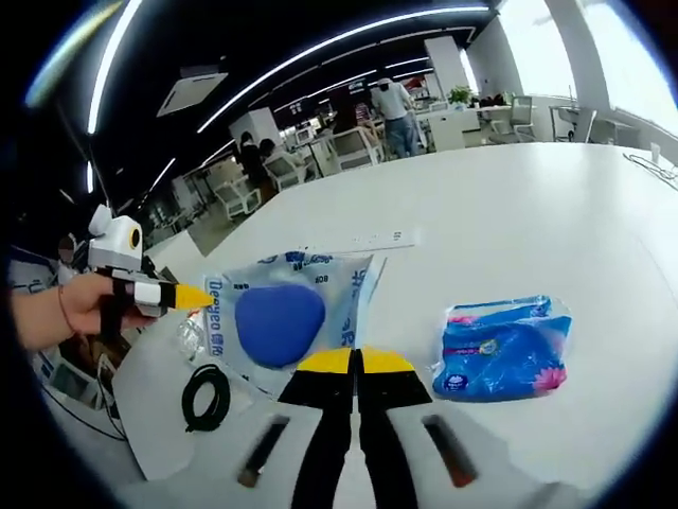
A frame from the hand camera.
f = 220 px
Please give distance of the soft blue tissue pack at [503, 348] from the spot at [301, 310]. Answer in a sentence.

The Euclidean distance from the soft blue tissue pack at [503, 348] to the spot at [301, 310] measures 17.5 cm.

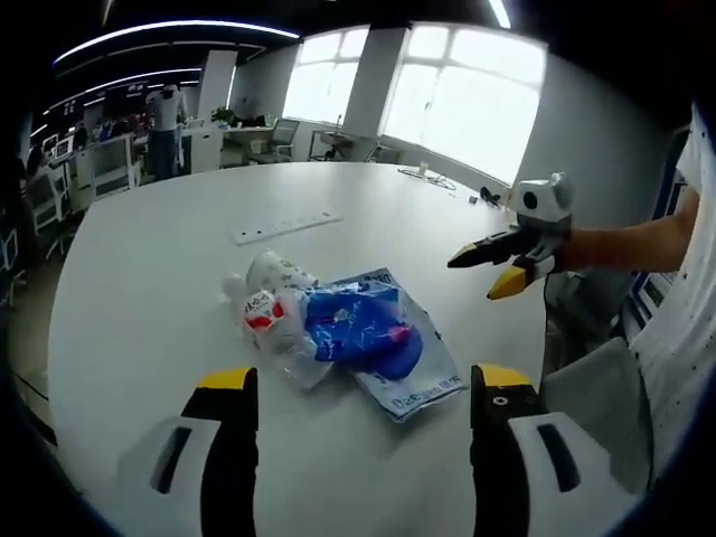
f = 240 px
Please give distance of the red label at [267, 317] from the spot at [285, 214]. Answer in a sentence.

The Euclidean distance from the red label at [267, 317] to the spot at [285, 214] measures 38.1 cm.

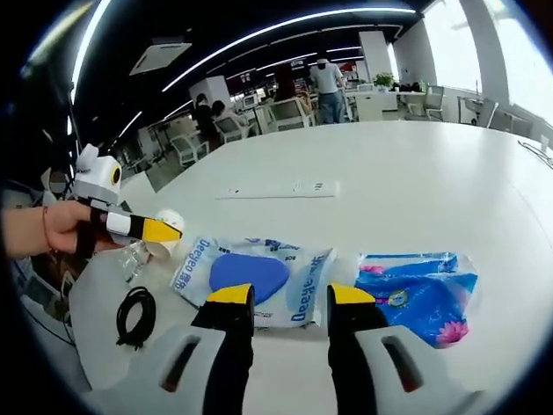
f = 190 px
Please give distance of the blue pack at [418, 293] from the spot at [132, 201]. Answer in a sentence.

The Euclidean distance from the blue pack at [418, 293] to the spot at [132, 201] measures 217.7 cm.

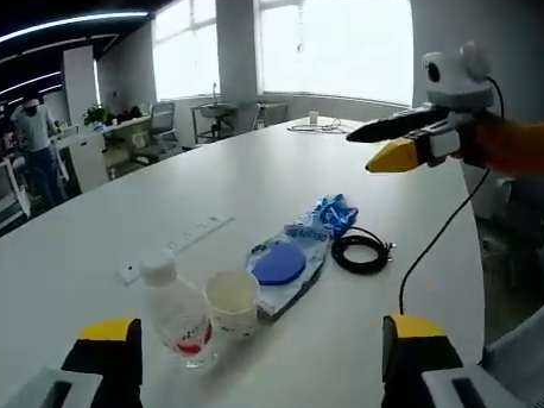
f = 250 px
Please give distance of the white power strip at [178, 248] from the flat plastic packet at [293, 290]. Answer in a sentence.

The Euclidean distance from the white power strip at [178, 248] to the flat plastic packet at [293, 290] measures 25.4 cm.

